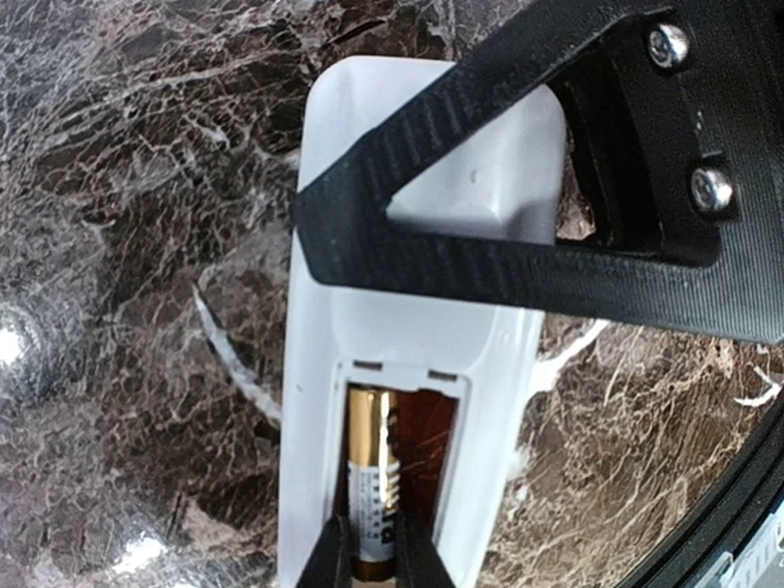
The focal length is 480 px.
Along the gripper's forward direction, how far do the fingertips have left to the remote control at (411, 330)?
~0.8 centimeters
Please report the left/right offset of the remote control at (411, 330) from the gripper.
right: 0.6 centimeters
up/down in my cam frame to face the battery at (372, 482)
up
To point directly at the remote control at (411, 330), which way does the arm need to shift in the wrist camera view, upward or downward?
up
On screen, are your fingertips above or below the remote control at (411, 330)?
below
